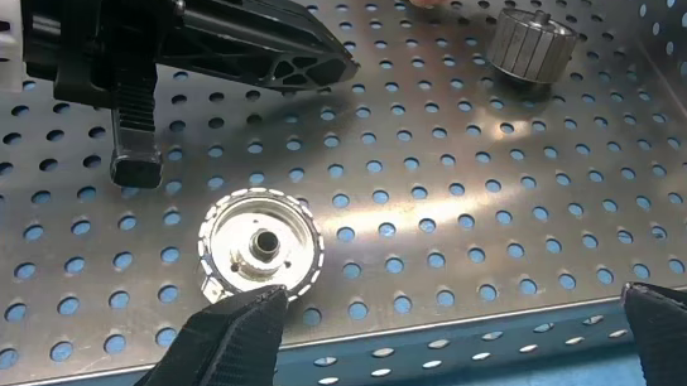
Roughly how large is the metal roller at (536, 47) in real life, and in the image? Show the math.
Physical span: about 3.3 cm
Endpoints: (495, 34), (569, 58)
Apparent span = sqrt((569 - 495)^2 + (58 - 34)^2) = 78 px
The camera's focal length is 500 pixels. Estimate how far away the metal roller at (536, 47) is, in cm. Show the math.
Depth = focal length * physical span / apparent span = 500 * 3.3 / 78 = 21.2 cm
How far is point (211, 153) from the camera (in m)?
0.20
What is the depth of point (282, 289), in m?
0.10
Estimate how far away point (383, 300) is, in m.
0.17
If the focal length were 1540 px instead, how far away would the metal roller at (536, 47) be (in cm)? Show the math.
Depth = focal length * physical span / apparent span = 1540 * 3.3 / 78 = 65.2 cm
